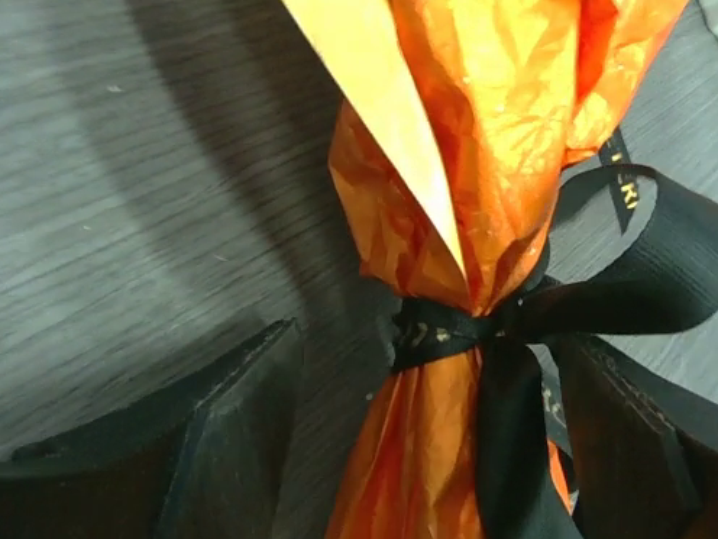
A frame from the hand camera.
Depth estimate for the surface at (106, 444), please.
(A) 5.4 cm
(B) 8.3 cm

B

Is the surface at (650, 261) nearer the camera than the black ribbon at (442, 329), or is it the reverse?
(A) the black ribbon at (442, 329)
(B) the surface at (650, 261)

B

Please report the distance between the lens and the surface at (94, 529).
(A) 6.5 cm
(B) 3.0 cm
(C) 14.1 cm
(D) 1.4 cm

A

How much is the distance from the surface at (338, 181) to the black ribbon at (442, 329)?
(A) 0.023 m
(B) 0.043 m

B

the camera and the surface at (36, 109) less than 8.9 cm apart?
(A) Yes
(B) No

B

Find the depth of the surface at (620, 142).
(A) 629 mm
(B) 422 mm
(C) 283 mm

C

